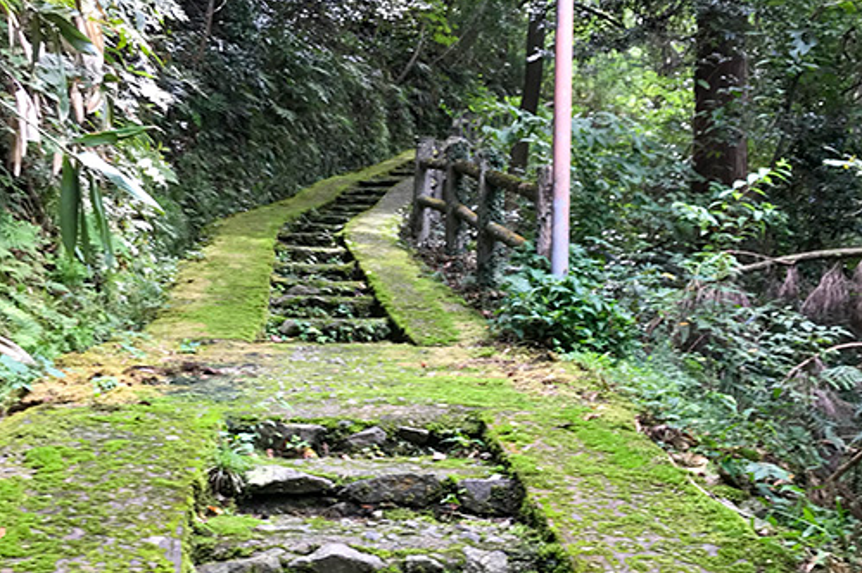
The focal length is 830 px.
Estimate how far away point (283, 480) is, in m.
2.916
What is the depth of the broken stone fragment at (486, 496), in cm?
296.3
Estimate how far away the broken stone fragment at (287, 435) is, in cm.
335.9
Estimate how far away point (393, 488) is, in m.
2.963
